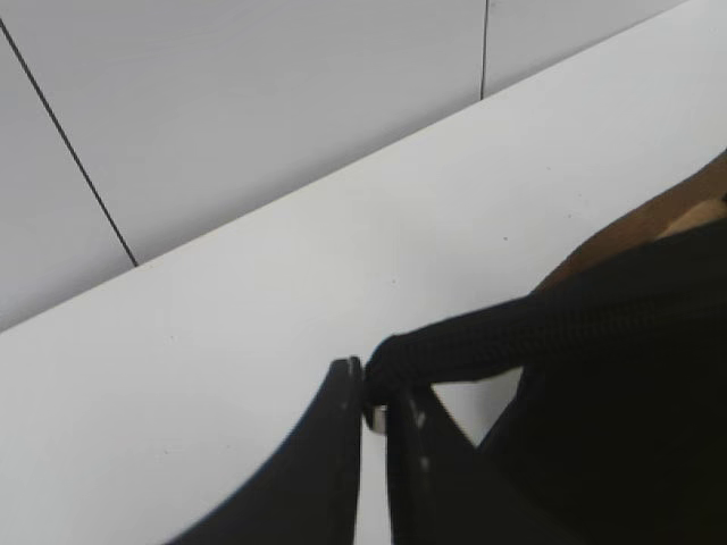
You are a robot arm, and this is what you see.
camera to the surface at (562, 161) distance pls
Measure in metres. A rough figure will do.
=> Roughly 0.50 m from the viewpoint.
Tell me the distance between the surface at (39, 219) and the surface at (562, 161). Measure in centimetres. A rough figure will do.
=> ~43 cm
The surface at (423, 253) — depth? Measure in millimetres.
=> Its depth is about 429 mm.
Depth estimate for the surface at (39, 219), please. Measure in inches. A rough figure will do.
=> The surface at (39, 219) sits about 16 in away.
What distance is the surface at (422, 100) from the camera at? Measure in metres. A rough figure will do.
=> Roughly 0.56 m from the viewpoint.
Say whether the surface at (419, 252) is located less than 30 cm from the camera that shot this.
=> no
